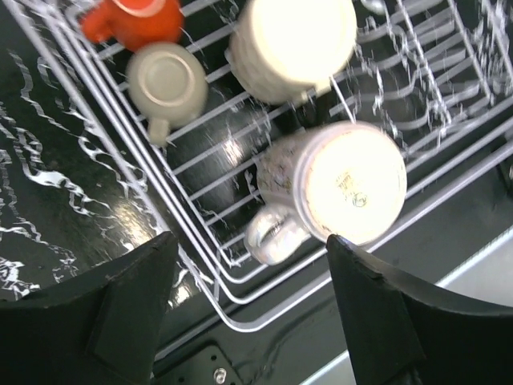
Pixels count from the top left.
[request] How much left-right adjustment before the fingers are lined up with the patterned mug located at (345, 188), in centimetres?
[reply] The horizontal offset in the image from the tool tip to the patterned mug located at (345, 188) is 6.0 centimetres to the right.
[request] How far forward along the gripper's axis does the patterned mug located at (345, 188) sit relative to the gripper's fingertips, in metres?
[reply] The approach depth from the fingertips to the patterned mug located at (345, 188) is about 0.058 metres.
